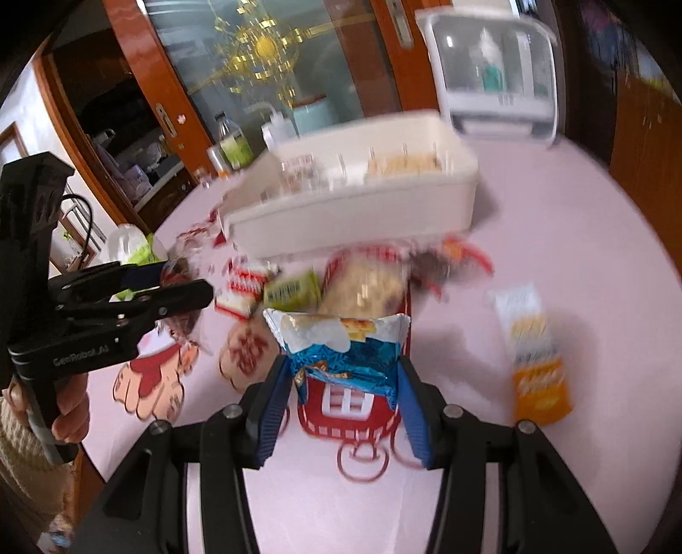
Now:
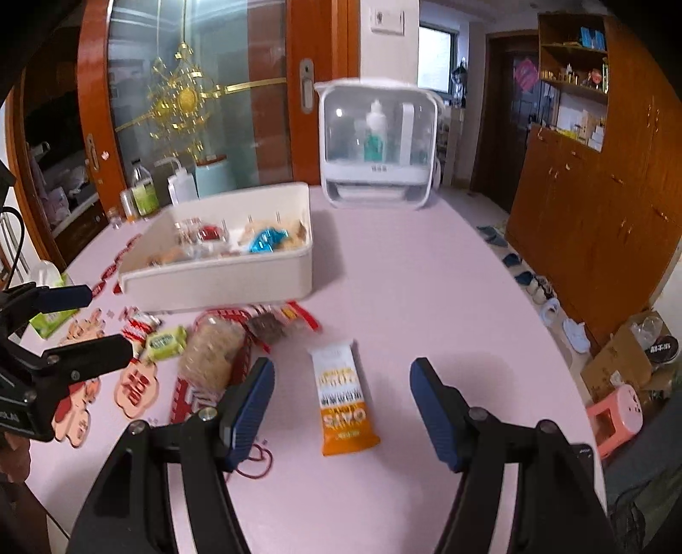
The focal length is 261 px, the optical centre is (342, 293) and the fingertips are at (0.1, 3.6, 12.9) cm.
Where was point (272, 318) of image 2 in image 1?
[433, 257]
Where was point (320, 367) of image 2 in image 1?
[508, 317]
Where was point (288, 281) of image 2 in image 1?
[450, 210]
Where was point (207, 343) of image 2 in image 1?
[356, 286]
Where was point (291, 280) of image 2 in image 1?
[455, 208]
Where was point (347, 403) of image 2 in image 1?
[545, 361]
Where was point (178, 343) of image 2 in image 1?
[309, 291]
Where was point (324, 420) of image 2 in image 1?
[522, 384]
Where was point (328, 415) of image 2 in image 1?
[525, 376]
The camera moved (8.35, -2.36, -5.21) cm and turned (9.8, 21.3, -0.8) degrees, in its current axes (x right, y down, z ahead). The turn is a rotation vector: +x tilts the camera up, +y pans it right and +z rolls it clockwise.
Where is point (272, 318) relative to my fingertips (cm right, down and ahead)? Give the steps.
Same point in image 1: (433, 257)
Lens distortion: too large to triangulate
Estimated depth ≈ 31.4 cm
Right of the camera ≈ -8.7 cm
Down from the camera ≈ 3.2 cm
From the fingertips = (right, down, depth) − fingertips = (-8.7, 3.2, 31.4) − (0.1, 3.6, 12.9) = (-8.8, -0.4, 18.5) cm
Would the fingertips close on that exact spot? no
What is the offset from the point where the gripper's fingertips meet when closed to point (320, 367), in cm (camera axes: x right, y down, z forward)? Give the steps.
Same point in image 1: (508, 317)
Lens distortion: too large to triangulate
Estimated depth ≈ 26.2 cm
Right of the camera ≈ -2.2 cm
Down from the camera ≈ 7.7 cm
From the fingertips = (right, down, depth) − fingertips = (-2.2, 7.7, 26.2) − (0.1, 3.6, 12.9) = (-2.3, 4.1, 13.3) cm
Would the fingertips close on that exact spot? no
